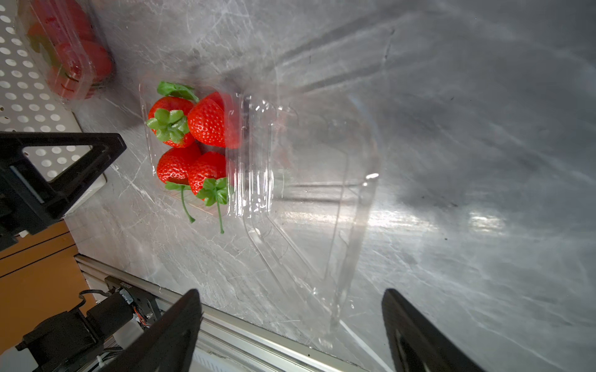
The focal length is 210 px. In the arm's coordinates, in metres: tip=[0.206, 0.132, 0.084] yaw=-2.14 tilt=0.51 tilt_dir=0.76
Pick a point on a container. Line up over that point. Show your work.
Container: pixel (303, 164)
Going straight down, the gripper lands at: (341, 222)
Gap right in the image ≈ -0.031 m
Gap up in the image ≈ 0.038 m
Image right, in the arm's axes = (cos(yaw), sin(yaw)) = (cos(-2.14), sin(-2.14)) = (-0.539, -0.842)
Image up, in the arm's axes = (-sin(yaw), cos(yaw)) = (0.842, -0.539)
Move = gap right × image right + gap up × image up = -0.031 × (-0.539, -0.842) + 0.038 × (0.842, -0.539) = (0.049, 0.006) m
Goal = tip + move = (0.206, 0.132) + (0.049, 0.006) = (0.255, 0.138) m
Distance to move = √(0.049² + 0.006²) = 0.049 m
Lined up before the move (within 0.02 m)? 0.049 ≥ 0.02, so no
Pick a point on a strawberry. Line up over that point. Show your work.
Strawberry: pixel (166, 121)
Going straight down, the gripper lands at: (341, 222)
Gap right in the image ≈ -0.134 m
Gap up in the image ≈ 0.066 m
Image right, in the arm's axes = (cos(yaw), sin(yaw)) = (cos(-2.14), sin(-2.14)) = (-0.539, -0.842)
Image up, in the arm's axes = (-sin(yaw), cos(yaw)) = (0.842, -0.539)
Move = gap right × image right + gap up × image up = -0.134 × (-0.539, -0.842) + 0.066 × (0.842, -0.539) = (0.128, 0.077) m
Goal = tip + move = (0.206, 0.132) + (0.128, 0.077) = (0.334, 0.209) m
Distance to move = √(0.128² + 0.077²) = 0.149 m
Lined up before the move (within 0.02 m)? 0.149 ≥ 0.02, so no
